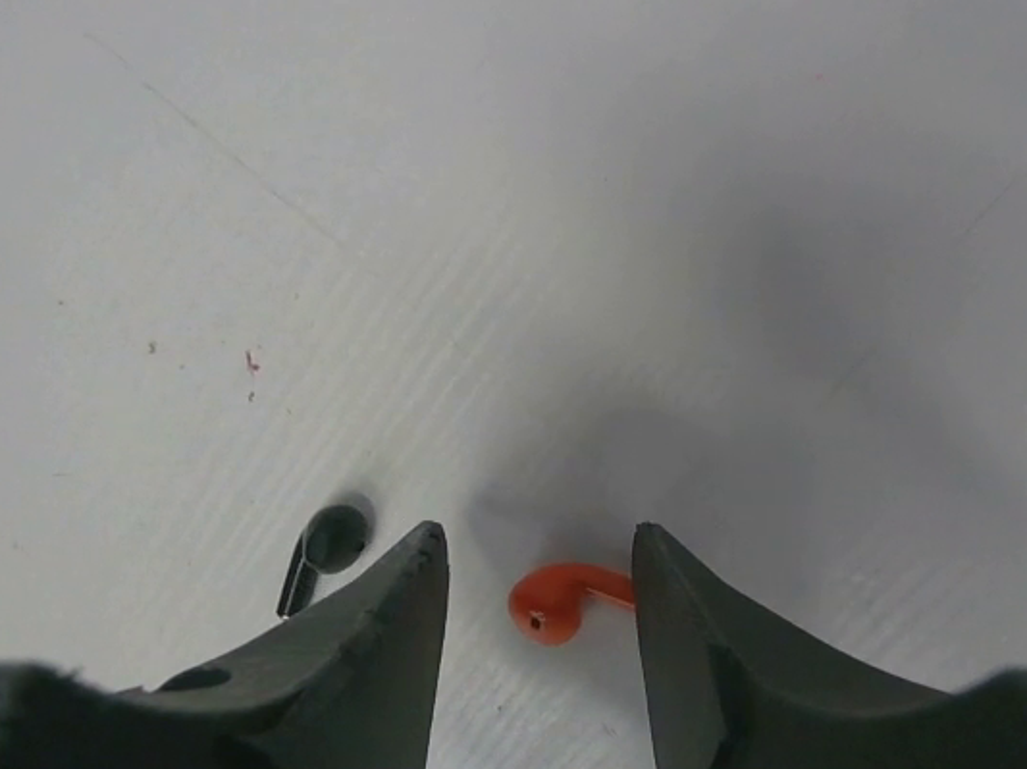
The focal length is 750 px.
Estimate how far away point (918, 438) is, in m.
0.14
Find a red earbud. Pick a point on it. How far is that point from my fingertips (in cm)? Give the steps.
Where the fingertips would meet: at (540, 537), depth ≈ 14.9 cm
Red earbud: at (548, 598), depth ≈ 15.2 cm
Forward = object depth - fingertip depth = 15.2 - 14.9 = 0.3 cm
Right of the fingertips ≈ 0.1 cm
Down from the fingertips ≈ 1.3 cm
Straight-line distance = √(forward² + right² + down²) = √(0.3² + 0.1² + 1.3²) = 1.3 cm
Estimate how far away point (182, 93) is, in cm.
17.5
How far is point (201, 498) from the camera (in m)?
0.18
